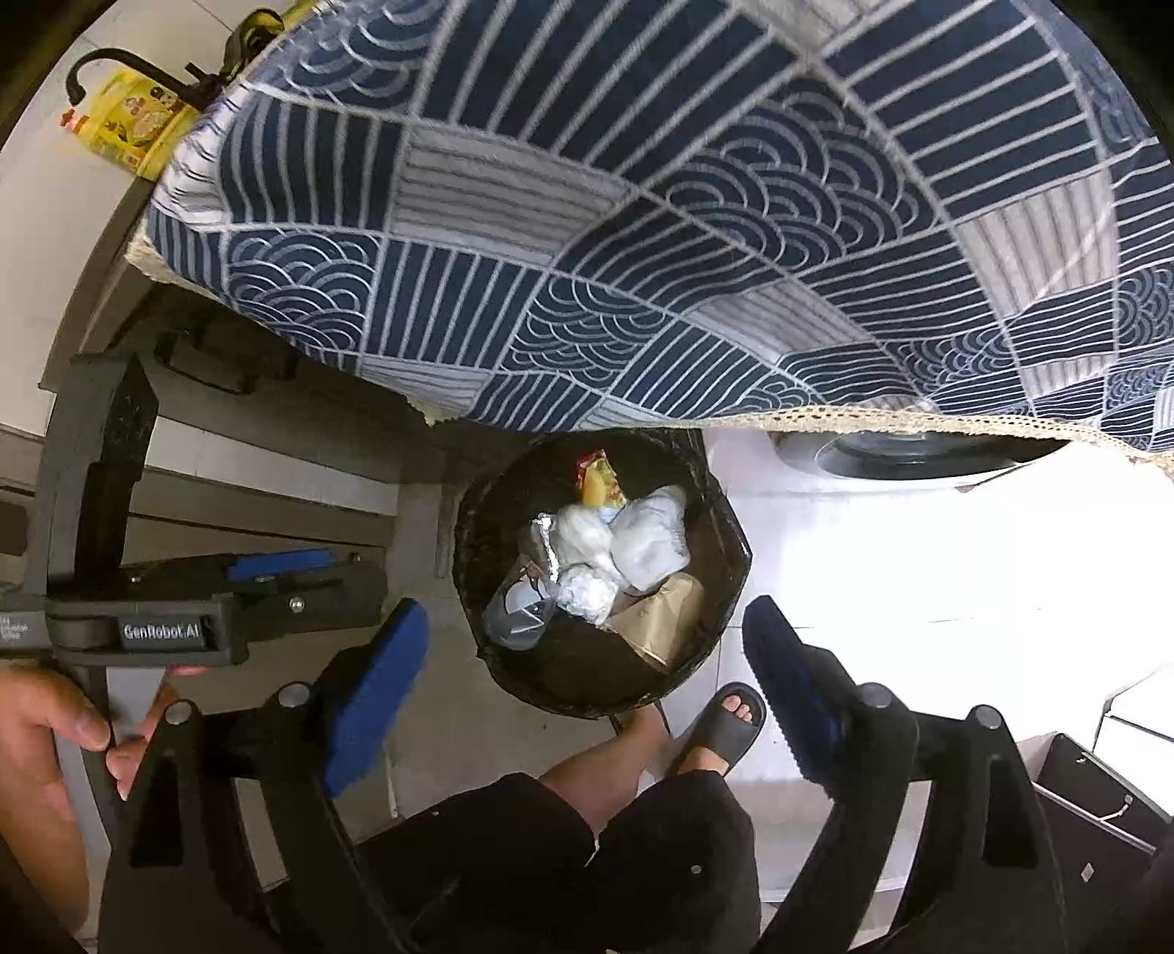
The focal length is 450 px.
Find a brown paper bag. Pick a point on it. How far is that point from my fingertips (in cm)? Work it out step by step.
Where the fingertips would meet: at (585, 611), depth: about 12.9 cm
Brown paper bag: at (658, 624), depth: about 36.8 cm
Ahead = object depth - fingertip depth = 36.8 - 12.9 = 23.9 cm
Right of the fingertips: about 6.4 cm
Down from the fingertips: about 8.0 cm
Straight-line distance = sqrt(ahead^2 + right^2 + down^2) = sqrt(23.9^2 + 6.4^2 + 8.0^2) = 26.0 cm
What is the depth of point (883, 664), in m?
0.69
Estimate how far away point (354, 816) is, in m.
0.82
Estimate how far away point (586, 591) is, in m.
0.41
